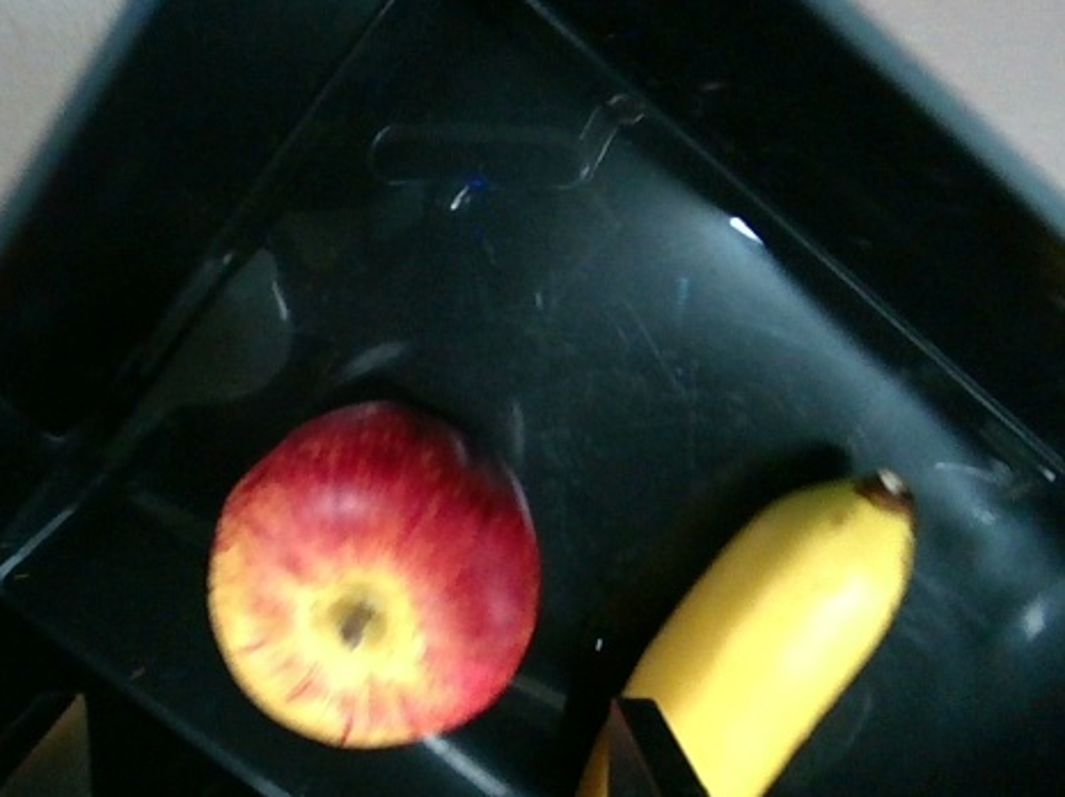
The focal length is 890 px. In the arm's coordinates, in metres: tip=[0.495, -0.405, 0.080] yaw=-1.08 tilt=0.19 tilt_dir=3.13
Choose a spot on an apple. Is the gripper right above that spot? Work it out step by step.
Apple: pixel (374, 571)
Going straight down, the gripper lands at: (361, 690)
Error right in the picture ~ 0.004 m
Error up in the picture ~ 0.026 m
Picture right, in the arm's axes = (cos(yaw), sin(yaw)) = (cos(-1.08), sin(-1.08)) = (0.471, -0.882)
Picture up, in the arm's axes = (-sin(yaw), cos(yaw)) = (0.882, 0.471)
Move = error right * picture right + error up * picture up = 0.004 * (0.471, -0.882) + 0.026 * (0.882, 0.471) = (0.025, 0.009) m
Goal = tip + move = (0.495, -0.405) + (0.025, 0.009) = (0.520, -0.396) m
Distance to move = sqrt(0.025**2 + 0.009**2) = 0.027 m
Lined up (within 0.02 m)? 0.027 >= 0.02, so no
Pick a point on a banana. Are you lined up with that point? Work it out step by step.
Banana: pixel (770, 635)
Going straight down, the gripper lands at: (361, 690)
Error right in the picture ~ 0.091 m
Error up in the picture ~ -0.002 m
Picture right, in the arm's axes = (cos(yaw), sin(yaw)) = (cos(-1.08), sin(-1.08)) = (0.471, -0.882)
Picture up, in the arm's axes = (-sin(yaw), cos(yaw)) = (0.882, 0.471)
Move = error right * picture right + error up * picture up = 0.091 * (0.471, -0.882) + (-0.002) * (0.882, 0.471) = (0.041, -0.081) m
Goal = tip + move = (0.495, -0.405) + (0.041, -0.081) = (0.536, -0.486) m
Distance to move = sqrt(0.041**2 + (-0.081)**2) = 0.091 m
Lined up (within 0.02 m)? 0.091 >= 0.02, so no
